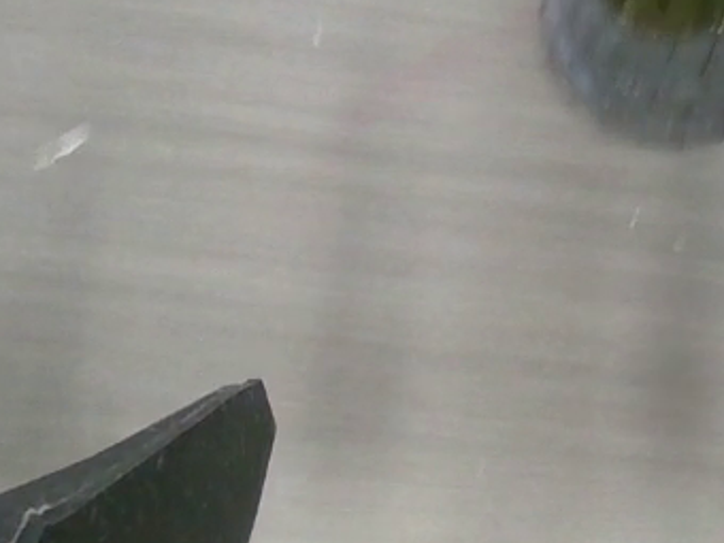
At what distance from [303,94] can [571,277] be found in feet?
0.445

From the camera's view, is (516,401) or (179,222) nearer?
(516,401)

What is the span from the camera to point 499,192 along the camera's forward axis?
384 mm

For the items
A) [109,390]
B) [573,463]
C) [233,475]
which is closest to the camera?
[233,475]

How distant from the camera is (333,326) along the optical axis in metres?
0.382

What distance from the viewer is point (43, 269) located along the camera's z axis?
39.8 cm

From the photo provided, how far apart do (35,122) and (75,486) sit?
32.8 cm

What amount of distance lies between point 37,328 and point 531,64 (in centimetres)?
22.8

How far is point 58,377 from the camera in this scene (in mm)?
391

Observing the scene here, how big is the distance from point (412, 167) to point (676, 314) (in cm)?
12.6

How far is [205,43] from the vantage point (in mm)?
406

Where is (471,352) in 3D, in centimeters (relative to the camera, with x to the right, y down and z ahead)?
(4.6, 3.3, 37.5)

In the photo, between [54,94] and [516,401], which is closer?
[516,401]

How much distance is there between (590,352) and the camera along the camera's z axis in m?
0.370

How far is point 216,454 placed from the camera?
0.133 metres

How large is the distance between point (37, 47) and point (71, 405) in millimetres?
148

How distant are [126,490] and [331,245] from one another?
28.4 cm

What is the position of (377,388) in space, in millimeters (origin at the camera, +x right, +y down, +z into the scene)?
(8, 48, 377)

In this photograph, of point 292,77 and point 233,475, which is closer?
point 233,475

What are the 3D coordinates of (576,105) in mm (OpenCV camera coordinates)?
(92, -71, 386)

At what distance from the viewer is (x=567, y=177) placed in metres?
0.382

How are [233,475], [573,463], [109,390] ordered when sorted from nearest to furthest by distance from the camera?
[233,475] → [573,463] → [109,390]

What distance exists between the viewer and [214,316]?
388 mm
